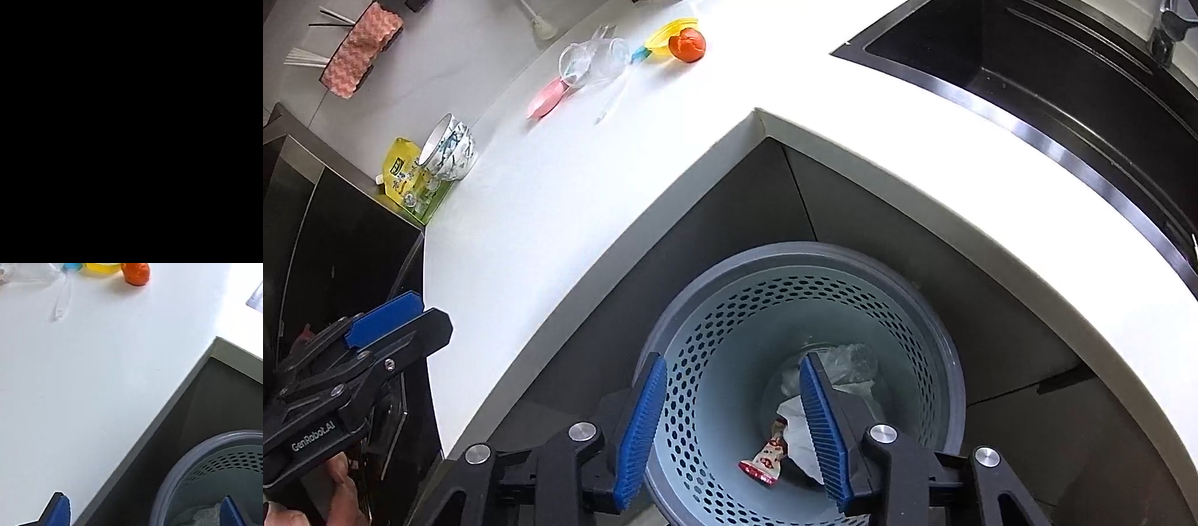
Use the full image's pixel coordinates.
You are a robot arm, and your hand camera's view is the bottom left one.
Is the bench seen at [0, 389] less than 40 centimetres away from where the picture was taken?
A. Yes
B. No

A

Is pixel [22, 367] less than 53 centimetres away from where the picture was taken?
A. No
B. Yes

B

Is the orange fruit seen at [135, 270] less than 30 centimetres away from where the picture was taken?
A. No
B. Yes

A

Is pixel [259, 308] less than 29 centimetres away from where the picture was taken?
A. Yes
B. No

B

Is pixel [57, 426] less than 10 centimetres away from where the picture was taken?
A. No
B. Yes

A

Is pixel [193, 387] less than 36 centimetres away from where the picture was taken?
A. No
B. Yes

A

